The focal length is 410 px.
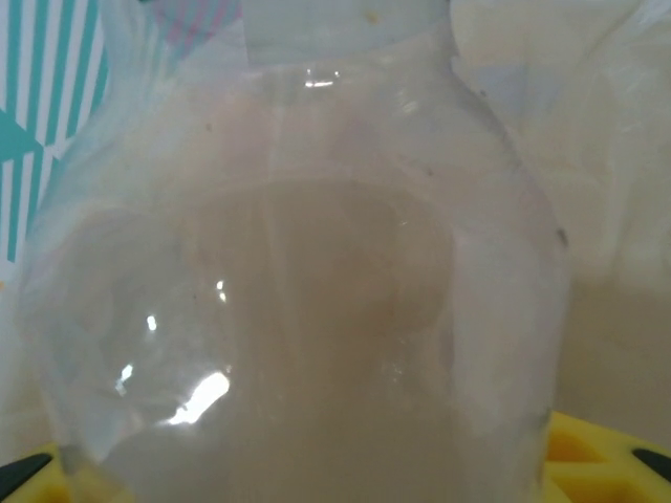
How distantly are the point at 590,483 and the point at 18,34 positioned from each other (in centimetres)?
24.9

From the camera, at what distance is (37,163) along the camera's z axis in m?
0.23

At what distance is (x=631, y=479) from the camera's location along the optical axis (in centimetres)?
5.5

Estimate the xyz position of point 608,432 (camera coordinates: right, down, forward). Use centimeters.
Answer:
(4.6, 3.0, 6.7)

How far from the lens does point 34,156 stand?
0.23 metres

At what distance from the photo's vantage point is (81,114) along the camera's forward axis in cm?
21.7

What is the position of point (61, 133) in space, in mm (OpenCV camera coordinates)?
(-147, -65, 223)

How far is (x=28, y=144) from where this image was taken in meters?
0.22

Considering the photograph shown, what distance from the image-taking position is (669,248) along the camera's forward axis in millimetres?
199

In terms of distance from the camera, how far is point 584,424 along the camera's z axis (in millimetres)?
70

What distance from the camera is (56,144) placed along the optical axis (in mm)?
227
